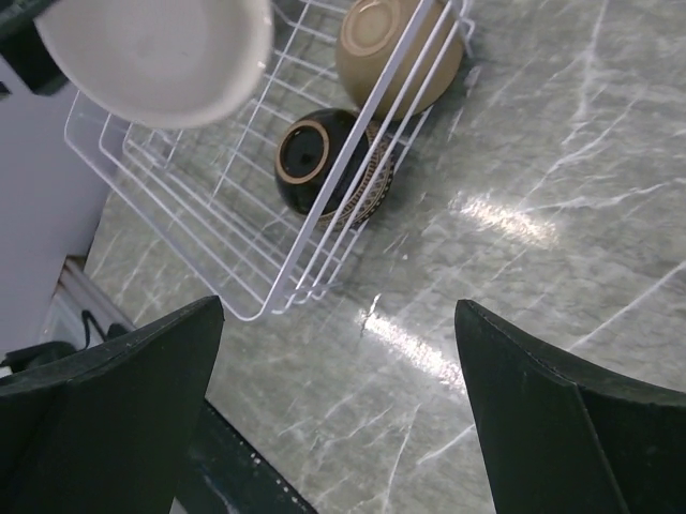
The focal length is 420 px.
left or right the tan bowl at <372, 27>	Right
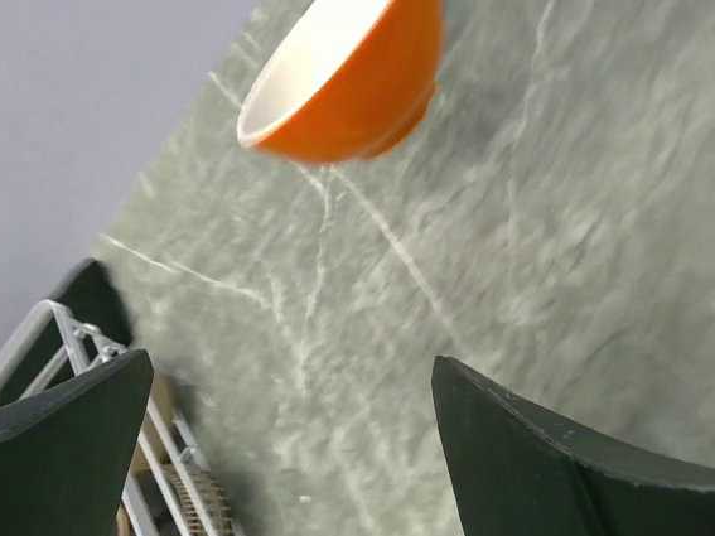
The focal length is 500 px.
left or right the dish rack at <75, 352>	Left
